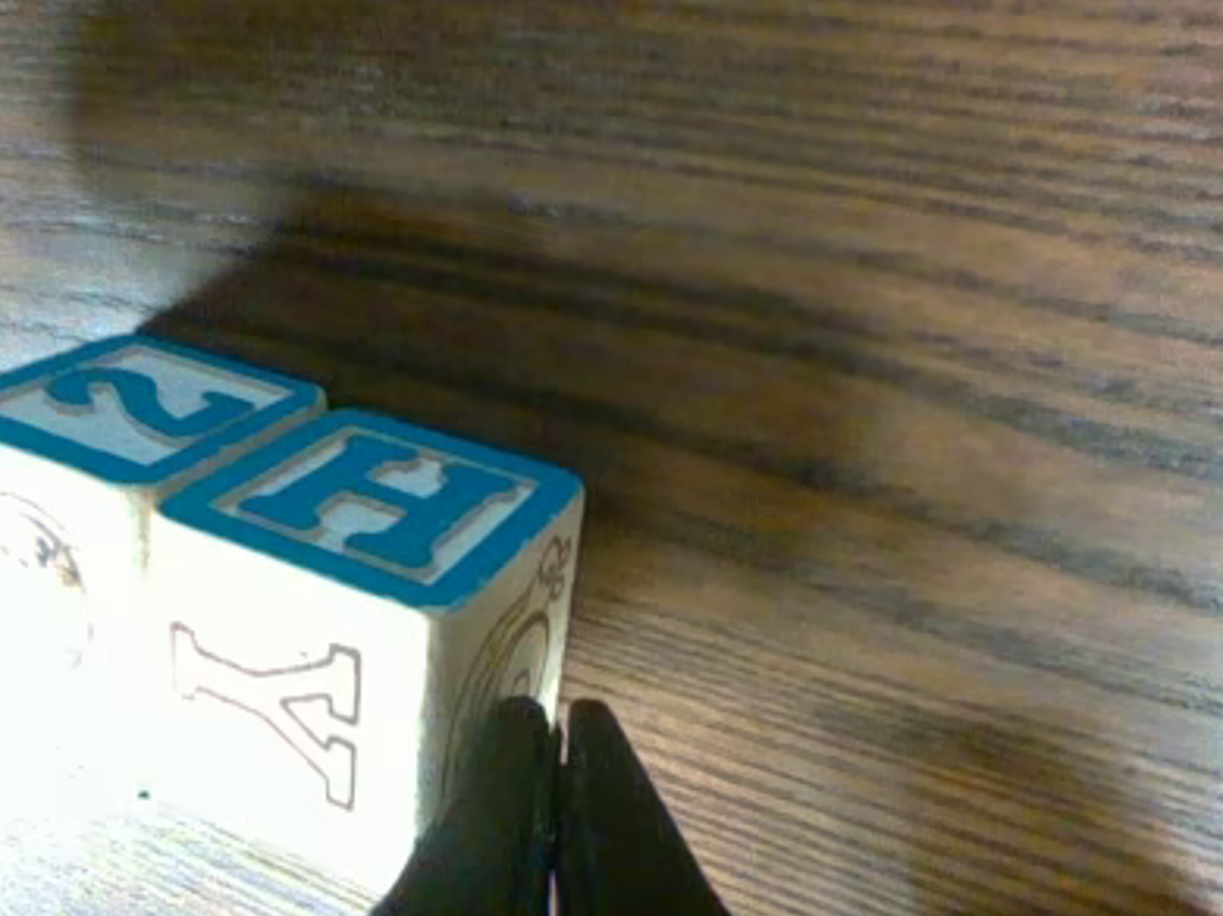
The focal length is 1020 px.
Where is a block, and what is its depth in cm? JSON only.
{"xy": [365, 553], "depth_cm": 8.6}
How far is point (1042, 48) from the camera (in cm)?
7.9
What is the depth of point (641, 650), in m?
0.108
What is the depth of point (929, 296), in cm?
8.7
